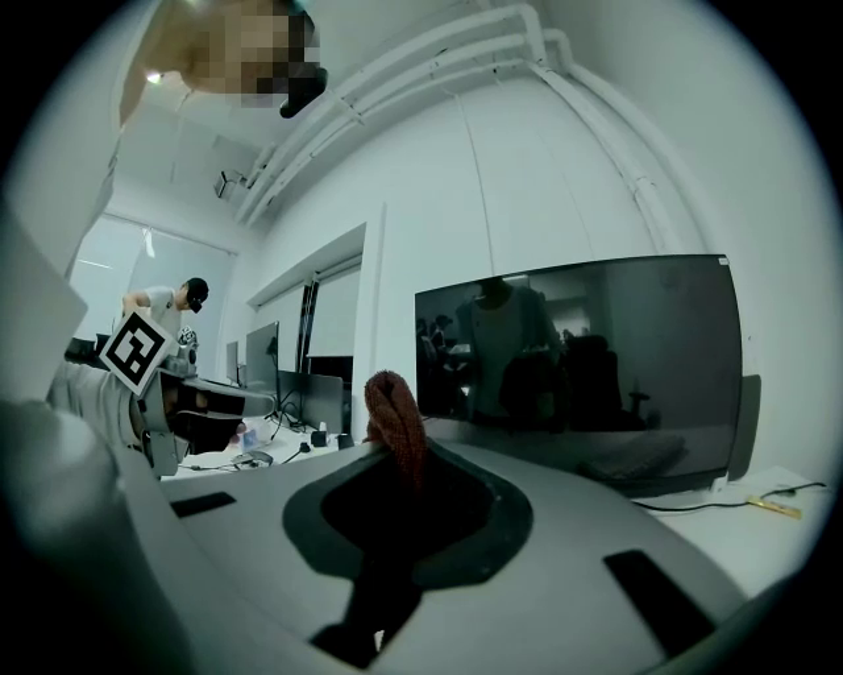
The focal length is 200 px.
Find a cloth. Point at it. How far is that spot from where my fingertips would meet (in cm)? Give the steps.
Where the fingertips would meet: at (405, 433), depth ≈ 10.7 cm
Cloth: at (393, 414), depth ≈ 7.4 cm
Ahead = object depth - fingertip depth = 7.4 - 10.7 = -3.3 cm
Right of the fingertips ≈ -0.2 cm
Down from the fingertips ≈ -2.4 cm
Total distance = √(ahead² + right² + down²) = √((-3.3)² + (-0.2)² + (-2.4)²) = 4.1 cm
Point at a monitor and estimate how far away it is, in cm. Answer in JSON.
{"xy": [593, 361], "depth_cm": 23.6}
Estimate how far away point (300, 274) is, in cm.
142.2
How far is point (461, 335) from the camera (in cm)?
36.0
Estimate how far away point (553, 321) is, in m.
0.27
